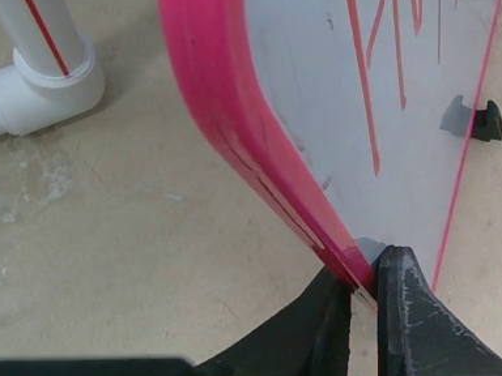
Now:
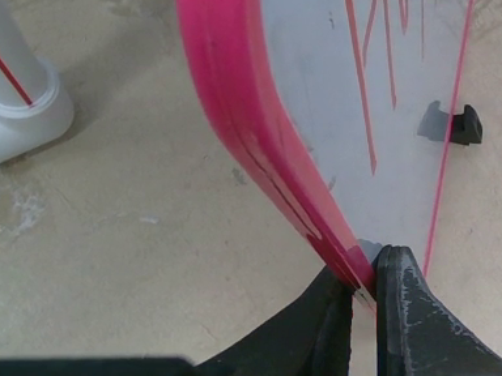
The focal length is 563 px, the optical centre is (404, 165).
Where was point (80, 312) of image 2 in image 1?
[104, 284]
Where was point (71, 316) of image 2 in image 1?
[95, 288]
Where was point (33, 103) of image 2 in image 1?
[69, 74]
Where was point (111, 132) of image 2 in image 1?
[140, 107]
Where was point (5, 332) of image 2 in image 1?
[31, 300]
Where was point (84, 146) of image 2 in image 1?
[113, 120]
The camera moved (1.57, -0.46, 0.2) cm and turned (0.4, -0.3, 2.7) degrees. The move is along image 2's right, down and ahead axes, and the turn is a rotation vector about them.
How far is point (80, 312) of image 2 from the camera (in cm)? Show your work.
Same point in image 1: (104, 284)
Lens distortion: small
Corrected for the turn = (104, 284) rotated by (-0.4, 0.3, -2.7) degrees = (113, 302)
Parallax in x = 113 - 80 = 33 px
Pixels from centre = 113 - 404 = -291 px
Depth = (focal length × move right - pixels from centre × move ahead) / parallax = (563 × 1.57 - (-291) × 0.2) / 33 = (883.91 - (-58.2)) / 33 = 942.11 / 33 = 28.5 cm
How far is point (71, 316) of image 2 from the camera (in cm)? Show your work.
Same point in image 1: (95, 288)
Lens distortion: small
Corrected for the turn = (95, 288) rotated by (-0.4, 0.3, -2.7) degrees = (105, 306)
Parallax in x = 105 - 71 = 34 px
Pixels from centre = 105 - 404 = -299 px
Depth = (focal length × move right - pixels from centre × move ahead) / parallax = (563 × 1.57 - (-299) × 0.2) / 34 = (883.91 - (-59.8)) / 34 = 943.71 / 34 = 27.8 cm
